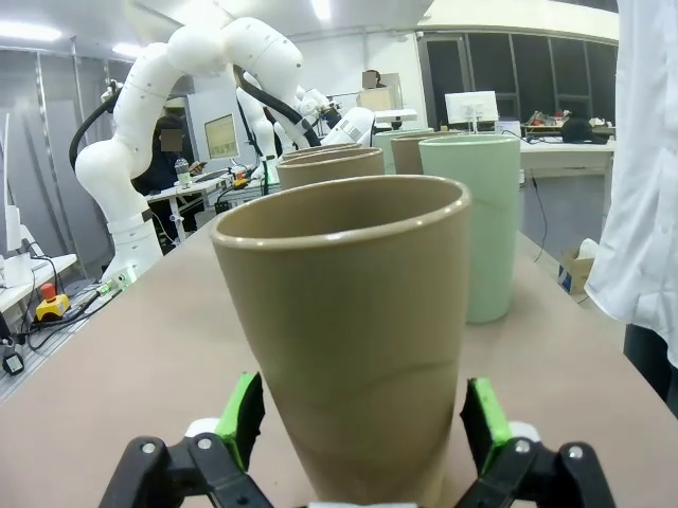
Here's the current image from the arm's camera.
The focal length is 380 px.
Quick check: how far is the tan-brown tumbler seen at (350, 319) from the spot at pixel (634, 211)? Not visible? Then just say 'N/A'.
Answer:
21 inches.
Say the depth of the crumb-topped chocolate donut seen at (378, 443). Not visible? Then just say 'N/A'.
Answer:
N/A
Please verify whether the lens is less than 300 inches from the spot at pixel (538, 83). True or false?
Answer:
True.
